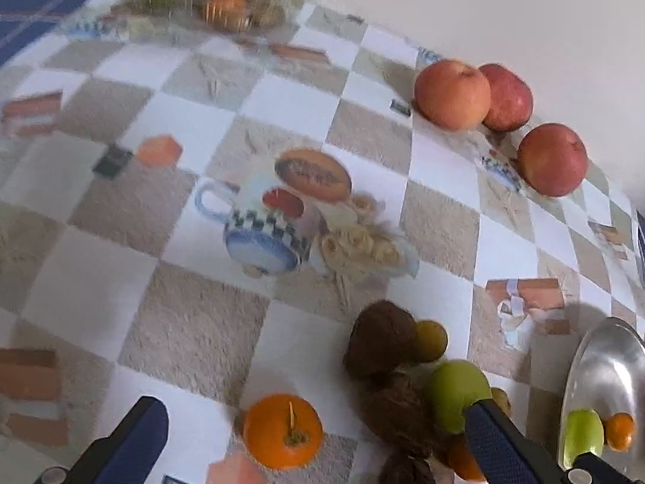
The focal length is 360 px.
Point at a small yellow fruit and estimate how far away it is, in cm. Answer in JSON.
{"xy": [431, 335], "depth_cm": 19.8}
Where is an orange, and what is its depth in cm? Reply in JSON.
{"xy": [283, 433], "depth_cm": 14.7}
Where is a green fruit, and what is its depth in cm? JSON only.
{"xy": [457, 382], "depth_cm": 17.1}
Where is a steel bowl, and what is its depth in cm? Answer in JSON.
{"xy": [612, 377], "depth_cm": 26.6}
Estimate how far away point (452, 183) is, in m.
0.269
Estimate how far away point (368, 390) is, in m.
0.194
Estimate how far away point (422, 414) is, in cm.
17.1
